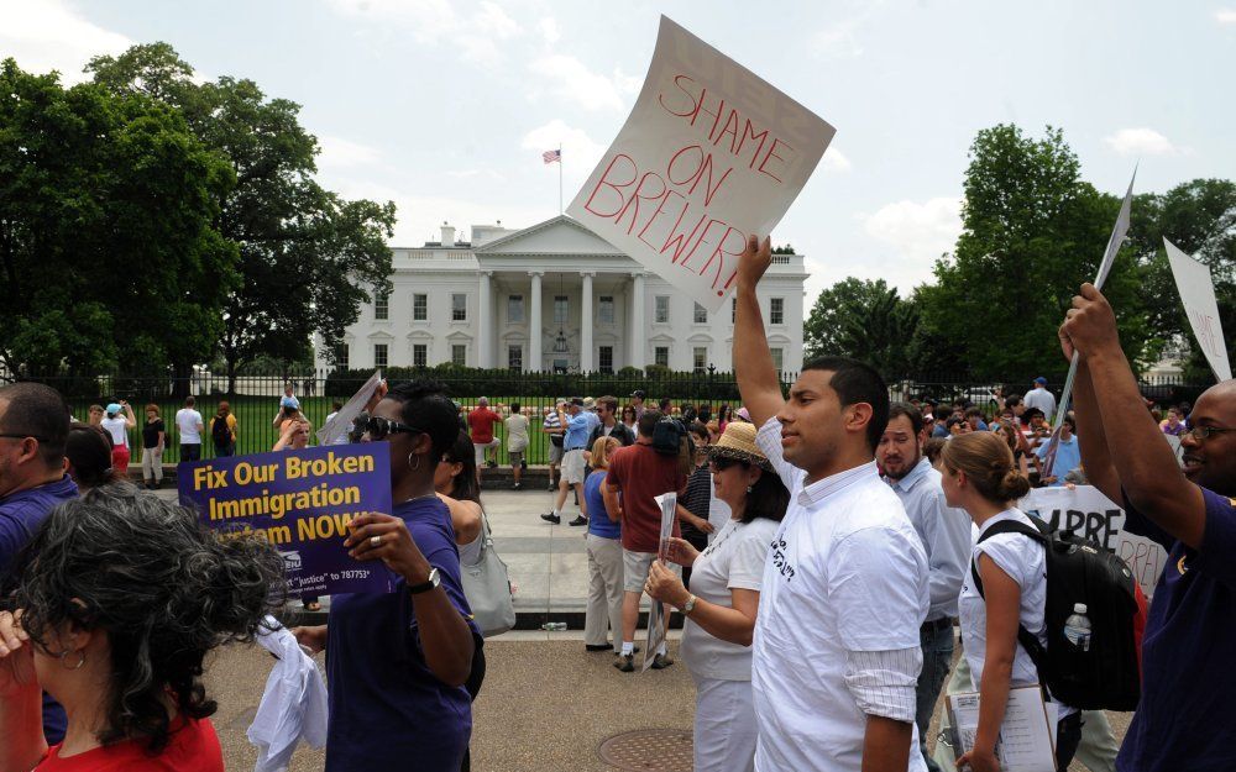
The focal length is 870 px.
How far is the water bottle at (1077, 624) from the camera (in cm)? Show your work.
Endpoints: (1084, 603), (1080, 649)
True span ≈ 15.7 cm
Span in pixels = √((1084 − 1080)² + (649 − 603)²) = 46 px
Distance from the camera = focal length × true span / span in pixels = 870 × 15.7 / 46 = 296.9 cm
